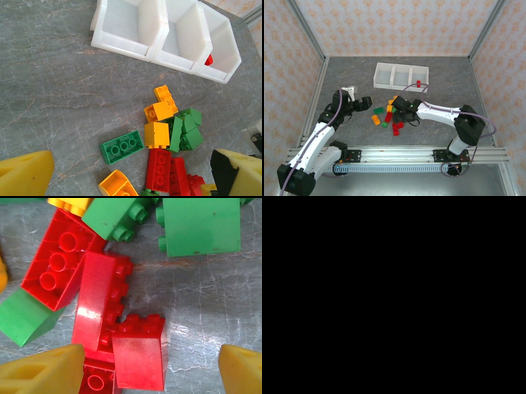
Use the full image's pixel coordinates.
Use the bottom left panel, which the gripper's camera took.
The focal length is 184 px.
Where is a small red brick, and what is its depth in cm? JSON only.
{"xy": [139, 354], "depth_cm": 11.6}
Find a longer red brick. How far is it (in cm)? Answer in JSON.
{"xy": [100, 299], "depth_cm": 11.3}
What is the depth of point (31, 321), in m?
0.132
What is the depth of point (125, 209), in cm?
10.1
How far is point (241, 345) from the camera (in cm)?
13.5
